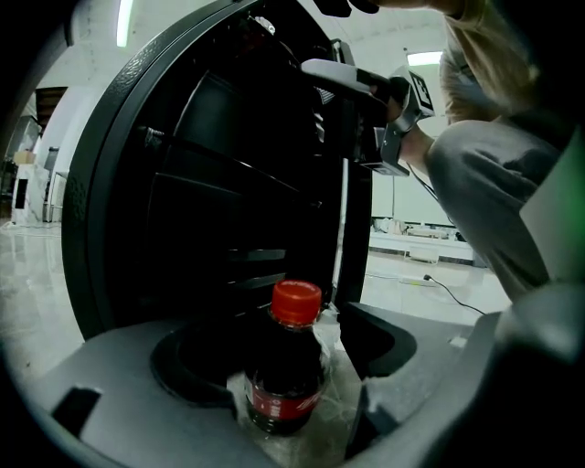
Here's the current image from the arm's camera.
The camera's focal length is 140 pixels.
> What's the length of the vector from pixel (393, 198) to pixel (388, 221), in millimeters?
roughly 594 mm
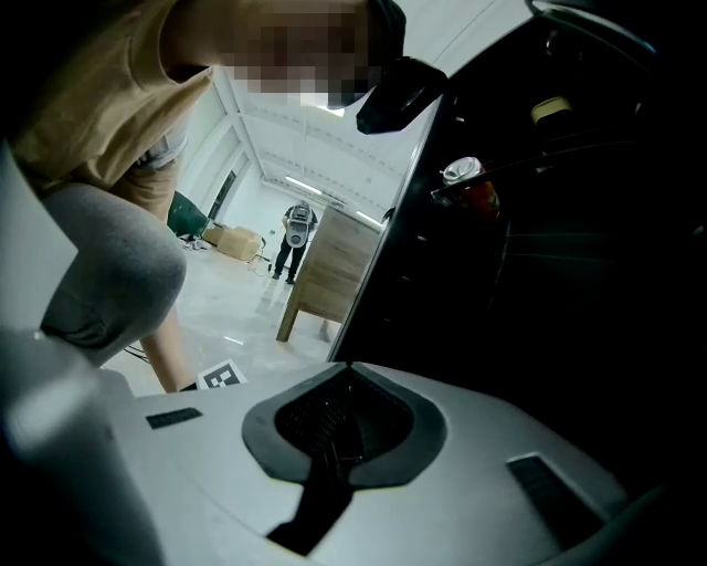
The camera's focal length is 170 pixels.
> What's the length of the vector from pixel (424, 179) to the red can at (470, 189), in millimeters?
roughly 79 mm
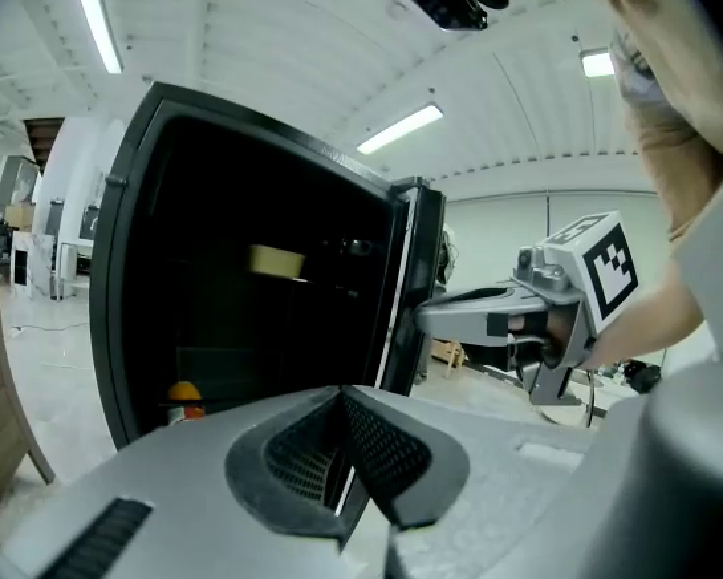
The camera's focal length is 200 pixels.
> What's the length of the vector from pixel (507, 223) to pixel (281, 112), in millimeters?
roughly 3647 mm
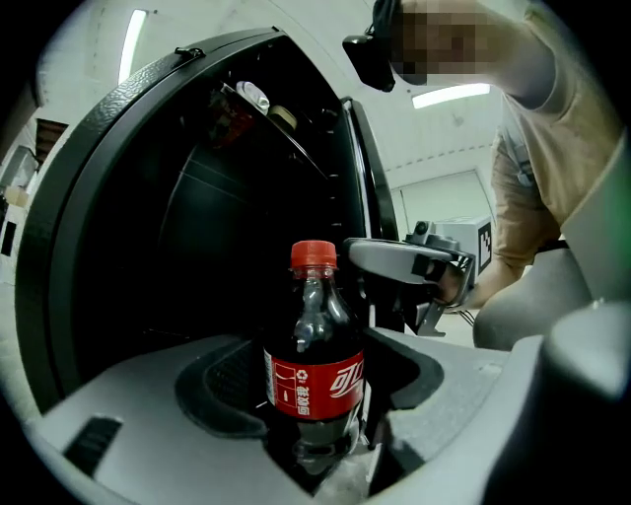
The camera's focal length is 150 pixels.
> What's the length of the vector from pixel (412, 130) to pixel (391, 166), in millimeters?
roughly 986 mm
